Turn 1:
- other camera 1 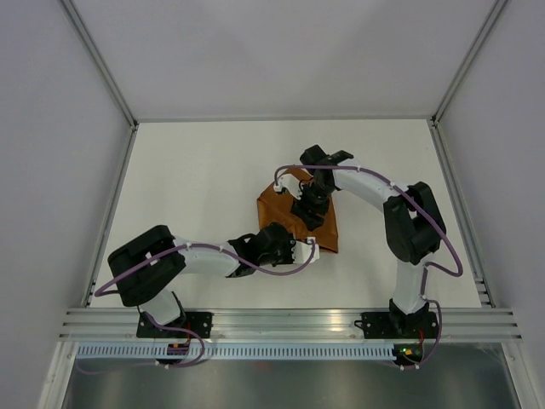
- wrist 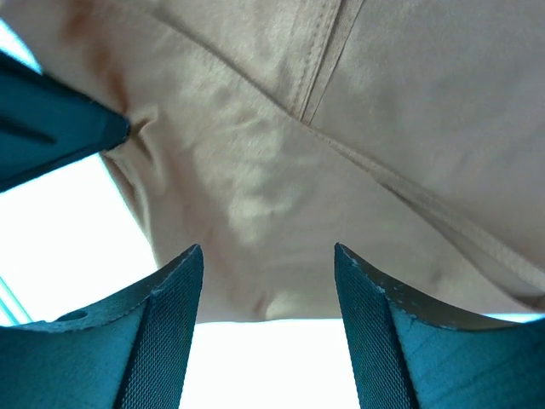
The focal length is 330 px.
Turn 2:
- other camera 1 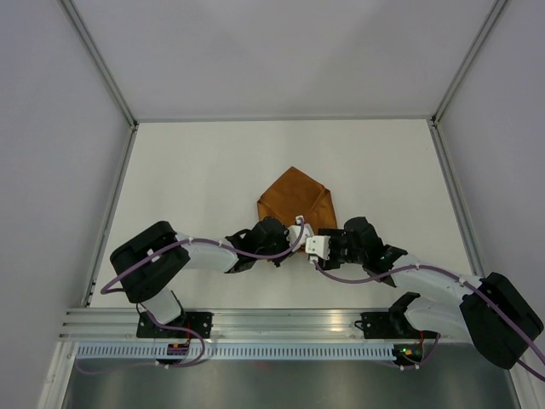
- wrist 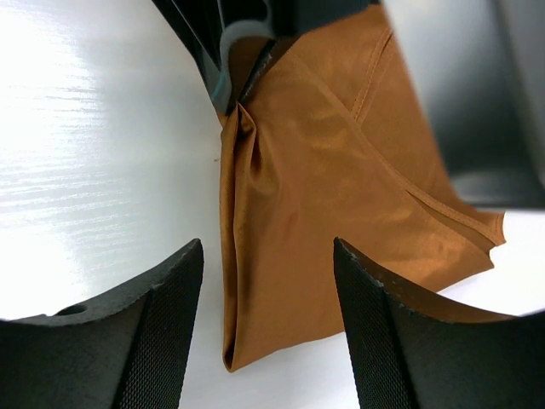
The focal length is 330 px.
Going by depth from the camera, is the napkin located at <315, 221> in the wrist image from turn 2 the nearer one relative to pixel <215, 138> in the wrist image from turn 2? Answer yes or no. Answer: No.
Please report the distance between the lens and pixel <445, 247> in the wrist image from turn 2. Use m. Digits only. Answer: 0.253
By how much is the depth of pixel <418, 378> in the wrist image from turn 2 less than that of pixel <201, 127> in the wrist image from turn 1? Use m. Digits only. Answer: 0.109
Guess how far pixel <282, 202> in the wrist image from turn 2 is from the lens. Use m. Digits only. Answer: 0.194
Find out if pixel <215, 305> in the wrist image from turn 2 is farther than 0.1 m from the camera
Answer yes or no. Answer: Yes.
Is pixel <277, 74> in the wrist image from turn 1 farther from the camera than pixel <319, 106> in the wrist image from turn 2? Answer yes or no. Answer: No.
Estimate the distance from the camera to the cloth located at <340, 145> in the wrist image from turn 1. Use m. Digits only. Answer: 0.167
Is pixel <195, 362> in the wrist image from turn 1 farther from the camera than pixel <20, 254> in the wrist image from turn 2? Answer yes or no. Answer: Yes.
